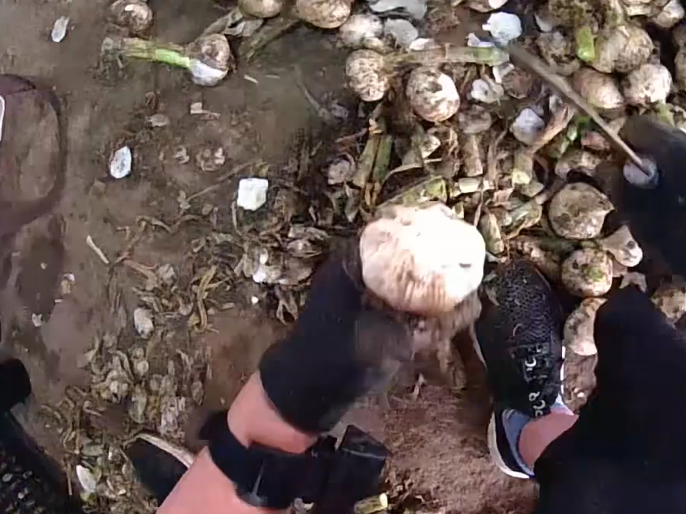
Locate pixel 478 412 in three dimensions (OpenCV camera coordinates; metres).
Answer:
(0.145, 0.168, 0.476)

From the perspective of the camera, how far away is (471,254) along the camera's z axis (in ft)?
0.677

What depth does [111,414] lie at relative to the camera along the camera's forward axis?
53.8 cm

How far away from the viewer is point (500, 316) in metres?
0.413

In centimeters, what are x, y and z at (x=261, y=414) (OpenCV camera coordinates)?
(-4.6, 8.2, 24.1)

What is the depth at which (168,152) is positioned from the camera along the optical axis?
51.2 cm

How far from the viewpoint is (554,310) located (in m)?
0.426

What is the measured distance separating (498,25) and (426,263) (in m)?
0.346

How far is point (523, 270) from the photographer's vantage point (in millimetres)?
425

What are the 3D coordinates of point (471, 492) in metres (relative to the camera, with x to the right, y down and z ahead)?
(0.144, 0.276, 0.488)

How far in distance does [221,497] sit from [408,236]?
0.569 ft

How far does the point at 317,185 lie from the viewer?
47.5cm

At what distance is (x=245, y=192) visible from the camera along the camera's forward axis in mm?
497

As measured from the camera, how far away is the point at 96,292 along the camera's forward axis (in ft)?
1.795
